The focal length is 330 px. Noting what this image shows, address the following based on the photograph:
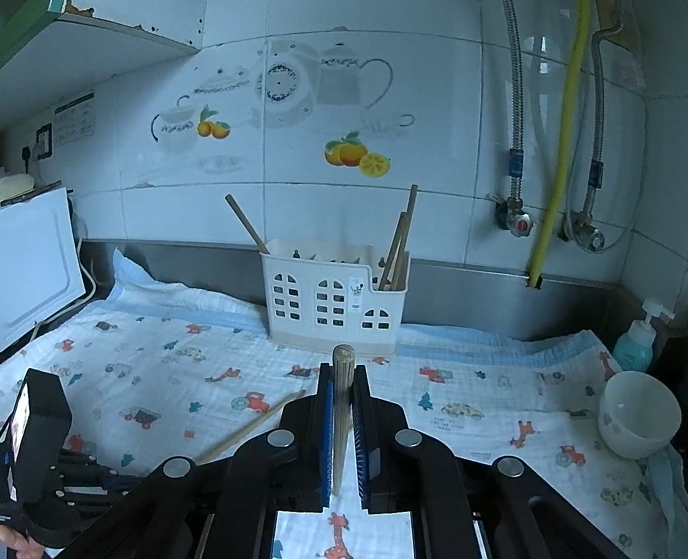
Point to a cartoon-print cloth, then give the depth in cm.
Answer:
(176, 355), 43.5 cm

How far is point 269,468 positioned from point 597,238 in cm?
50.5

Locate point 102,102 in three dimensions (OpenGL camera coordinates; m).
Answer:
(-0.497, 0.374, -0.483)

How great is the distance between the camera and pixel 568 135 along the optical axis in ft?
1.18

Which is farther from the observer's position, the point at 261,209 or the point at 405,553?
the point at 261,209

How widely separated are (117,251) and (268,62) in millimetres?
450

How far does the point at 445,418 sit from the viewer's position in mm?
353

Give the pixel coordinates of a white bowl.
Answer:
(639,412)

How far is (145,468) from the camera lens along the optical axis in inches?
9.99

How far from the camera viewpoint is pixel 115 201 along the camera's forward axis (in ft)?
1.86

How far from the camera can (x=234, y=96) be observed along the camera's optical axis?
463mm

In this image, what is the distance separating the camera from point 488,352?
47.8 centimetres

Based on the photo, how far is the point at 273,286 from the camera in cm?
44.6

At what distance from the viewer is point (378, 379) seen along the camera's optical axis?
16.49 inches

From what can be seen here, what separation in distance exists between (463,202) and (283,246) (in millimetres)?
279

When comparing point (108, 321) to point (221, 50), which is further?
point (108, 321)

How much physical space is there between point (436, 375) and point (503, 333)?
178mm

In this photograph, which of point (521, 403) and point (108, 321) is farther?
point (108, 321)

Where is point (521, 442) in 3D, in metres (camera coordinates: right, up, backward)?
(0.203, -0.183, -0.307)

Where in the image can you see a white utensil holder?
[333,301]

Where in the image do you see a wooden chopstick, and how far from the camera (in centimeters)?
(341, 409), 11.2 centimeters
